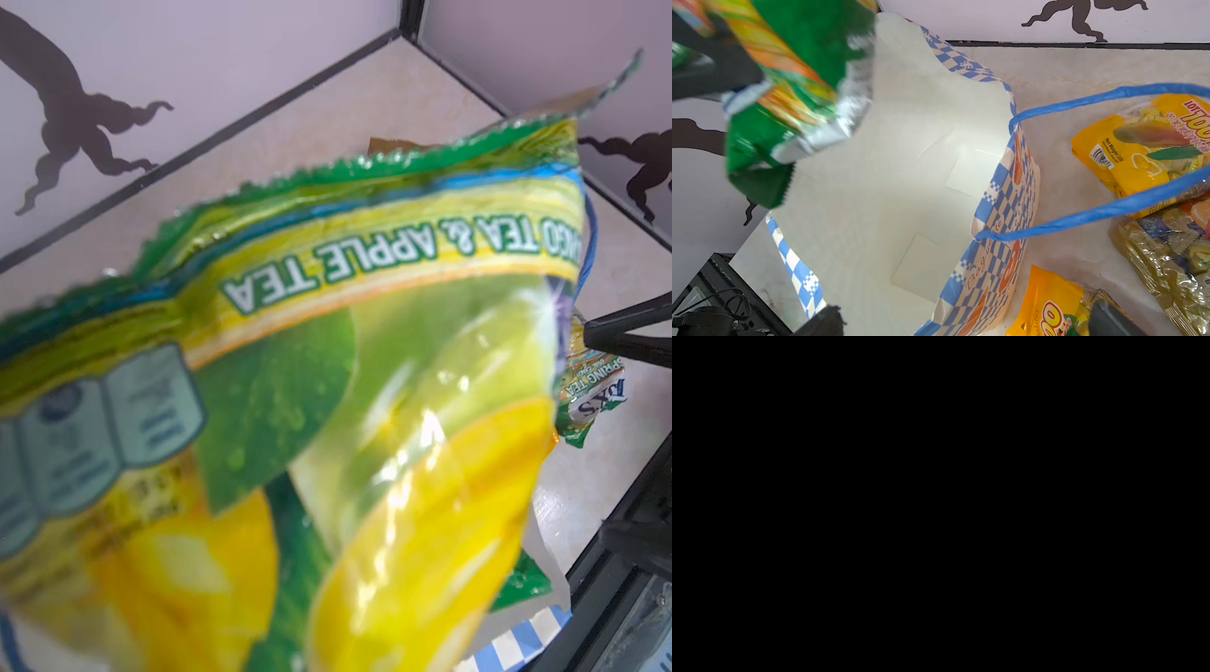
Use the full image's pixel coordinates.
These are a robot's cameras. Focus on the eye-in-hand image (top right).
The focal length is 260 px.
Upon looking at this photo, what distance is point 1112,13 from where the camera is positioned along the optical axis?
0.499m

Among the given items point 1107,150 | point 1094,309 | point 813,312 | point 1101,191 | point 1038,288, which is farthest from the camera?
point 1101,191

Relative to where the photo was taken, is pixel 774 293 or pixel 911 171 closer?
pixel 911 171

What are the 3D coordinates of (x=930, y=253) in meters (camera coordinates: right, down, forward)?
(-0.015, 0.131, 0.423)

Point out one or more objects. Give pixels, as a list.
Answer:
- blue cord handle (1165, 91)

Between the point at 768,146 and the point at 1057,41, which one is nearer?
the point at 768,146

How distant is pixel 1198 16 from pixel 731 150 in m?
0.689

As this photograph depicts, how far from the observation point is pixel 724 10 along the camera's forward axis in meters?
0.080

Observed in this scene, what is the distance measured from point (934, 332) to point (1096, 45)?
25.09 inches

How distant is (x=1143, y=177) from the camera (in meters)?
0.283

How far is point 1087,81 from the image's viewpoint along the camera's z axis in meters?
0.482

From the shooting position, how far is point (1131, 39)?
1.679ft

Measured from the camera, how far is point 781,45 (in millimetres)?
82

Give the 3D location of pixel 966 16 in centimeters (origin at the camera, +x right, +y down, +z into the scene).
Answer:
(7.1, -37.8, 68.7)

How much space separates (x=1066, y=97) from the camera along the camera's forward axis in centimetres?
48.5

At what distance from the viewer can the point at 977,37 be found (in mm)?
716

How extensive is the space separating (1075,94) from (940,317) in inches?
18.79

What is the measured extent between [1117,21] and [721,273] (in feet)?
3.222
